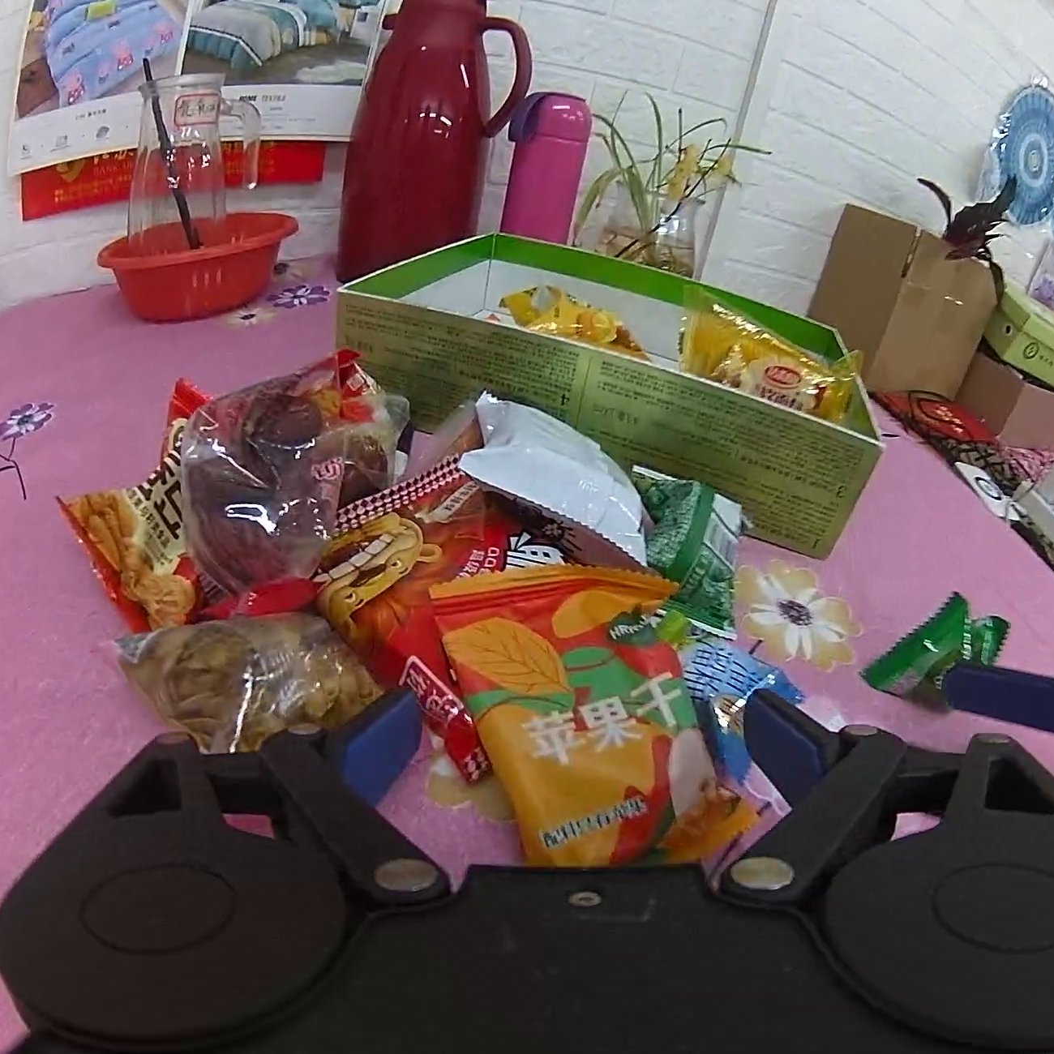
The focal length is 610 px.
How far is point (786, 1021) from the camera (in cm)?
3.9
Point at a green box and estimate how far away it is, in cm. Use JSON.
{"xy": [652, 406], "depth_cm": 26.1}
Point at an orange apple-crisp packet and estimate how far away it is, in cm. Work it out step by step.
Pixel: (595, 706)
Edge pixels: (477, 735), (686, 687)
Size in pixels = sqrt((686 - 477)**2 + (735 - 687)**2) = 214 px
Physical size ~ 5.9 cm
Depth = focal length * physical size / size in pixels = 610 * 5.9 / 214 = 16.8 cm
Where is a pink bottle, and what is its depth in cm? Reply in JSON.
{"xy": [546, 163], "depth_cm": 42.8}
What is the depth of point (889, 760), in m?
0.083
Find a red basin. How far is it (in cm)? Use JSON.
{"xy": [198, 268], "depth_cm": 34.5}
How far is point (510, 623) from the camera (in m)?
0.167
